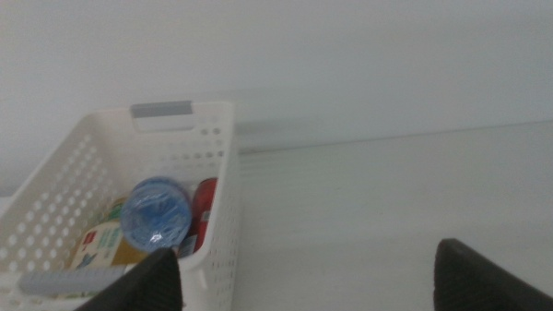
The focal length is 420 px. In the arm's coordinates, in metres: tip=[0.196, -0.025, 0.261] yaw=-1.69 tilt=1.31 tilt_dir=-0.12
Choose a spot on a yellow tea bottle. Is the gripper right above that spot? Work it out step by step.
Yellow tea bottle: pixel (102, 248)
Going straight down, the gripper lands: below the picture
Offset right in the picture ≈ -0.199 m
Offset up in the picture ≈ 0.212 m
Picture right, in the arm's axes = (cos(yaw), sin(yaw)) = (cos(-1.69), sin(-1.69)) = (-0.119, -0.993)
Picture up, in the arm's axes = (-sin(yaw), cos(yaw)) = (0.993, -0.119)
Move = offset right × picture right + offset up × picture up = -0.199 × (-0.119, -0.993) + 0.212 × (0.993, -0.119) = (0.234, 0.172) m
New position = tip + move = (0.196, -0.025) + (0.234, 0.172) = (0.430, 0.147) m
Distance to move = √(0.234² + 0.172²) = 0.290 m
Lined up (within 0.02 m)? 0.290 ≥ 0.02, so no
